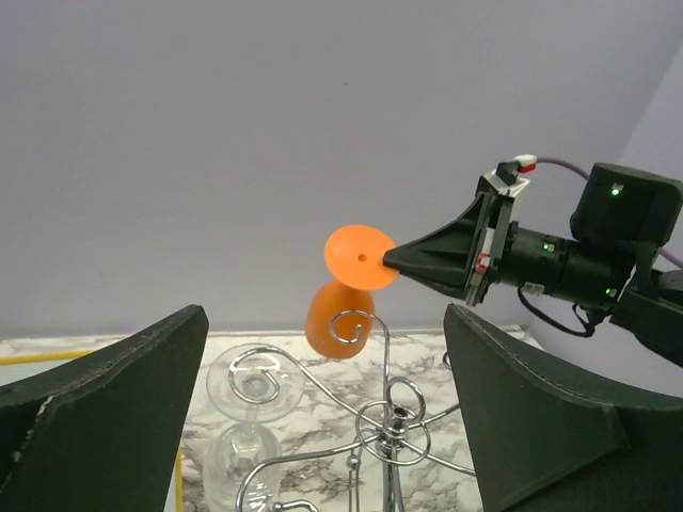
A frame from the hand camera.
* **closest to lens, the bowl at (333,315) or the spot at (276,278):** bowl at (333,315)
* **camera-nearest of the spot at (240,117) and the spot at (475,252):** spot at (475,252)
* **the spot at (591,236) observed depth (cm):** 35.2
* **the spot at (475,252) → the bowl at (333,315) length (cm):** 15.4
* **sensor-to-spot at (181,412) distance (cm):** 12.7
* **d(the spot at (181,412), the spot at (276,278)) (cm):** 67.4
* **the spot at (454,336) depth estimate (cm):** 13.9
